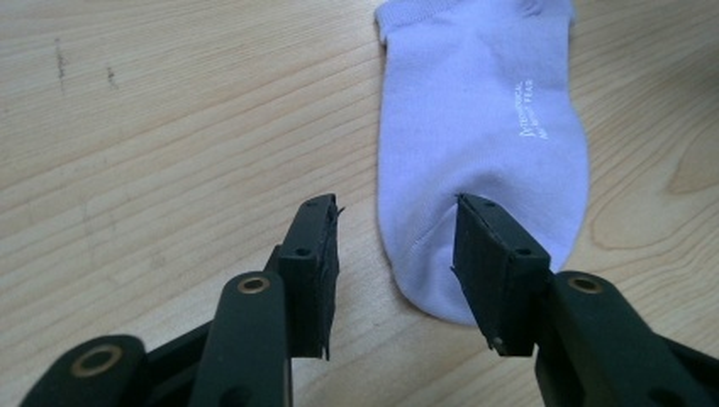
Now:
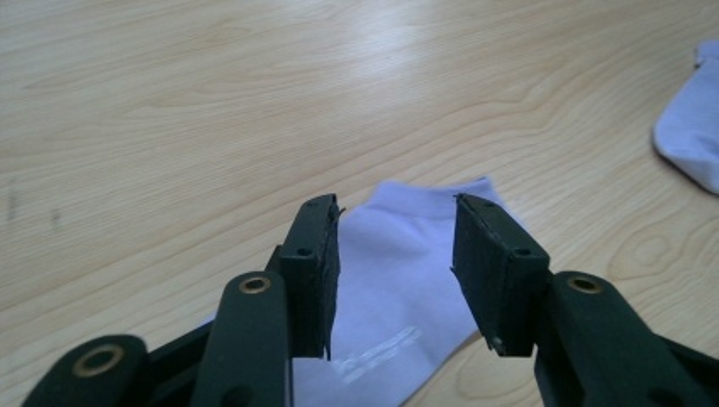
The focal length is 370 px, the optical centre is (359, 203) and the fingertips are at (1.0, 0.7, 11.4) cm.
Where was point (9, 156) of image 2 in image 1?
[49, 17]
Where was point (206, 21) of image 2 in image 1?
out of view
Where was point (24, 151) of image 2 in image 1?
[65, 12]
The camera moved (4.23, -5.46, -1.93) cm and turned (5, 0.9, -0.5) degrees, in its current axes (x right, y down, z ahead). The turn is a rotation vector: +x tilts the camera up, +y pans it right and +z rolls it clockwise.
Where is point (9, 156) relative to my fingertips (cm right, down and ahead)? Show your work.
In image 1: (49, 17)
Lens distortion: small
Corrected for the turn = (49, 17) rotated by (-5, -0.9, 0.5) degrees = (53, 51)
Parallax in y = 51 - 156 = -105 px
Pixels from centre = 51 - 203 = -152 px
Depth = (focal length * move down - pixels from centre * move ahead) / parallax = (370 * (-5.46) - (-152) * (-1.93)) / (-105) = (-2020.2 - 293.36) / (-105) = -2313.56 / (-105) = 22.0 cm
Right of the camera: about -21.1 cm
Down from the camera: about -2.8 cm
From the fingertips = (right, down, depth) - fingertips = (-21.1, -2.8, 22.0) - (1.0, 0.7, 11.4) = (-22.1, -3.5, 10.6) cm
Between the fingers? no
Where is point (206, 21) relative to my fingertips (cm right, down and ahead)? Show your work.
In image 1: out of view, so can't triangulate
Depth by eye: about 29.2 cm
Right of the camera: about -12.3 cm
Down from the camera: about -14.6 cm
From the fingertips = (right, down, depth) - fingertips = (-12.3, -14.6, 29.2) - (1.0, 0.7, 11.4) = (-13.3, -15.3, 17.8) cm
Between the fingers? no
